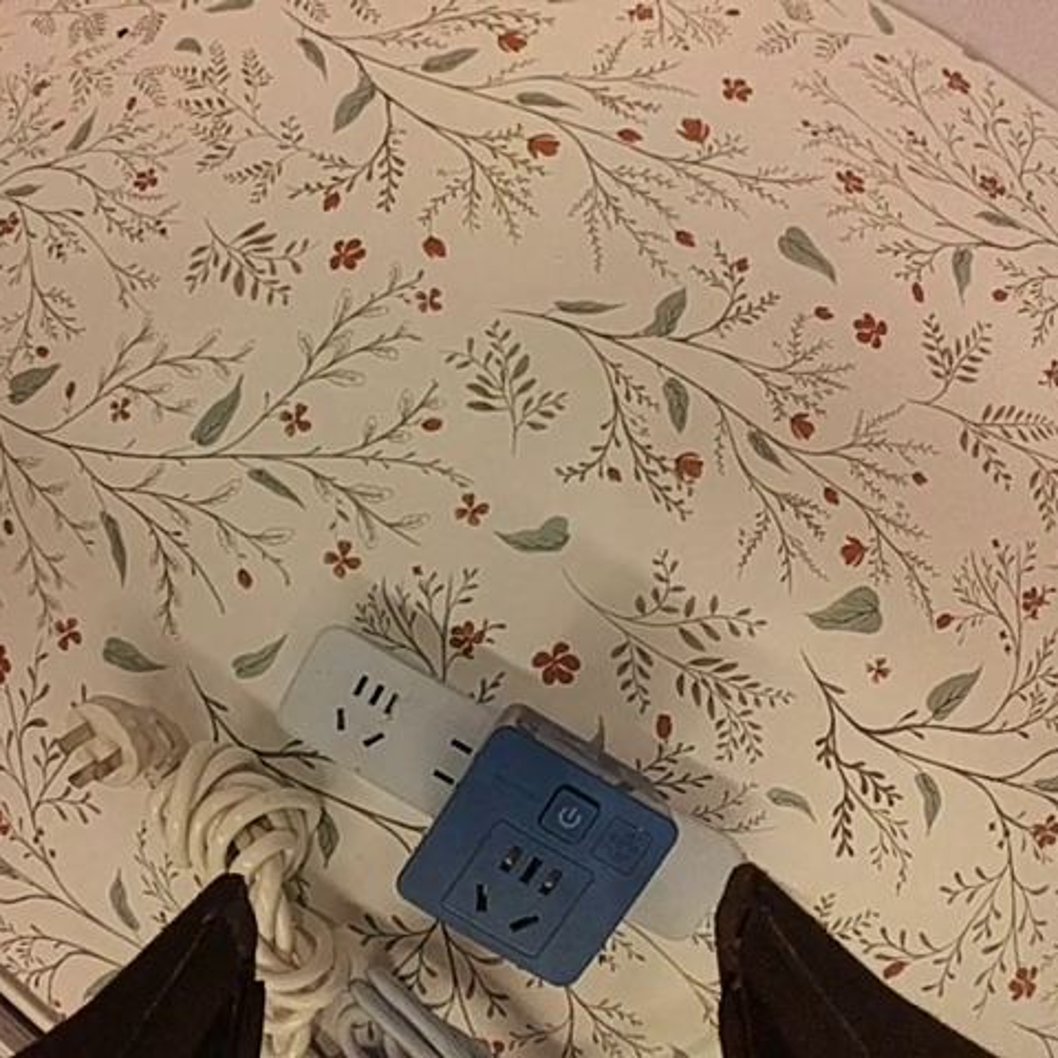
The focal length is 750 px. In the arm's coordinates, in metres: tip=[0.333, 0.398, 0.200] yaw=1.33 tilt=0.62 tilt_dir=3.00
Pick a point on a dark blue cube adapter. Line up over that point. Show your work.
Dark blue cube adapter: at (549, 838)
Going straight down, the gripper lands at: (511, 792)
Gap right in the picture ≈ 0.010 m
Gap up in the picture ≈ -0.013 m
Picture right, in the arm's axes = (cos(yaw), sin(yaw)) = (cos(1.33), sin(1.33)) = (0.238, 0.971)
Picture up, in the arm's axes = (-sin(yaw), cos(yaw)) = (-0.971, 0.238)
Move = gap right × picture right + gap up × picture up = 0.010 × (0.238, 0.971) + (-0.013) × (-0.971, 0.238) = (0.015, 0.007) m
Target = tip + move = (0.333, 0.398) + (0.015, 0.007) = (0.348, 0.405) m
Distance to move = √(0.015² + 0.007²) = 0.017 m
Already lined up (within 0.02 m)? 0.017 < 0.02, so yes
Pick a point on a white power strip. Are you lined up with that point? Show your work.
White power strip: at (389, 721)
Going straight down, the gripper lands at: (511, 792)
Gap right in the picture ≈ -0.045 m
Gap up in the picture ≈ 0.015 m
Picture right, in the arm's axes = (cos(yaw), sin(yaw)) = (cos(1.33), sin(1.33)) = (0.238, 0.971)
Picture up, in the arm's axes = (-sin(yaw), cos(yaw)) = (-0.971, 0.238)
Move = gap right × picture right + gap up × picture up = -0.045 × (0.238, 0.971) + 0.015 × (-0.971, 0.238) = (-0.025, -0.040) m
Target = tip + move = (0.333, 0.398) + (-0.025, -0.040) = (0.308, 0.358) m
Distance to move = √((-0.025)² + (-0.040)²) = 0.047 m
Lined up (within 0.02 m)? 0.047 ≥ 0.02, so no
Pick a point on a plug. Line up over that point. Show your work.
Plug: at (117, 739)
Going straight down, the gripper lands at: (511, 792)
Gap right in the picture ≈ -0.143 m
Gap up in the picture ≈ 0.006 m
Picture right, in the arm's axes = (cos(yaw), sin(yaw)) = (cos(1.33), sin(1.33)) = (0.238, 0.971)
Picture up, in the arm's axes = (-sin(yaw), cos(yaw)) = (-0.971, 0.238)
Move = gap right × picture right + gap up × picture up = -0.143 × (0.238, 0.971) + 0.006 × (-0.971, 0.238) = (-0.040, -0.137) m
Target = tip + move = (0.333, 0.398) + (-0.040, -0.137) = (0.293, 0.261) m
Distance to move = √((-0.040)² + (-0.137)²) = 0.143 m
Already lined up (within 0.02 m)? 0.143 ≥ 0.02, so no
